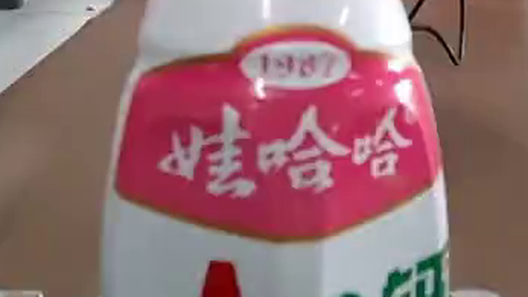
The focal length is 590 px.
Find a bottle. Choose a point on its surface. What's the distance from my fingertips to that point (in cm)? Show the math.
Where the fingertips would meet: pixel (310, 253), depth ≈ 15.6 cm
Bottle: pixel (276, 224), depth ≈ 8.0 cm
Ahead = object depth − fingertip depth = 8.0 − 15.6 = -7.6 cm
Right of the fingertips ≈ -0.1 cm
Down from the fingertips ≈ -2.8 cm
Distance = √(ahead² + right² + down²) = √((-7.6)² + (-0.1)² + (-2.8)²) = 8.1 cm
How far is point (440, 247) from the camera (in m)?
0.10
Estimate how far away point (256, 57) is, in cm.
8.2
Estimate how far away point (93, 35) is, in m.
0.84
